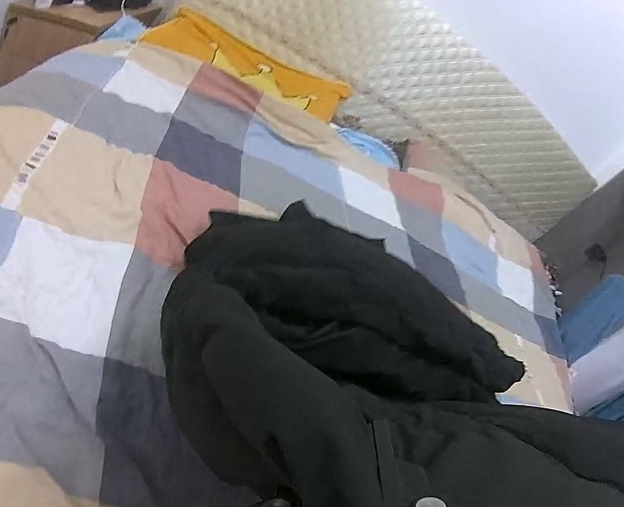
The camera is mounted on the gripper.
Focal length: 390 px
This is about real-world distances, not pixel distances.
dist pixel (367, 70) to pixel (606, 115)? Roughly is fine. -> Pixel (606, 115) lies at a distance from pixel (367, 70) of about 40in.
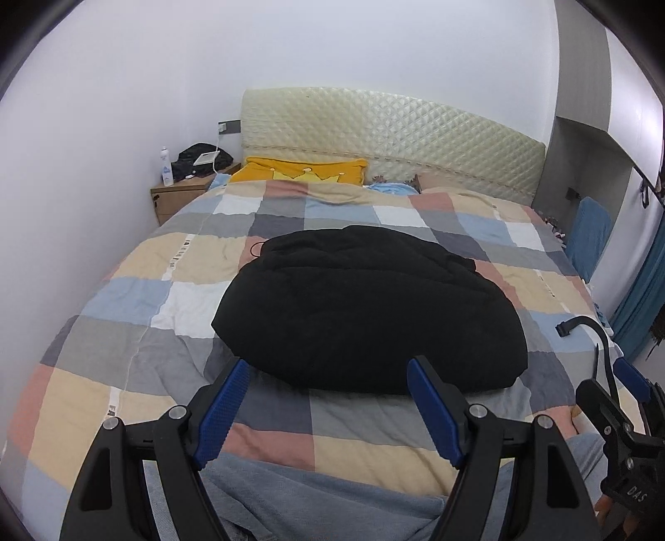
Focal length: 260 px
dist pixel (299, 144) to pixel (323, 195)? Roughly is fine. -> Pixel (323, 195) lies at a distance from pixel (299, 144) of about 18in.
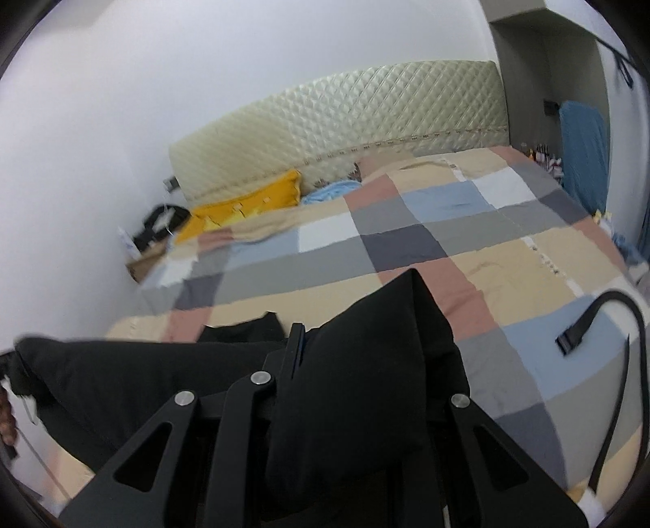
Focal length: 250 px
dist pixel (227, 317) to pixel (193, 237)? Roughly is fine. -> Pixel (193, 237) lies at a distance from pixel (227, 317) of about 22in.
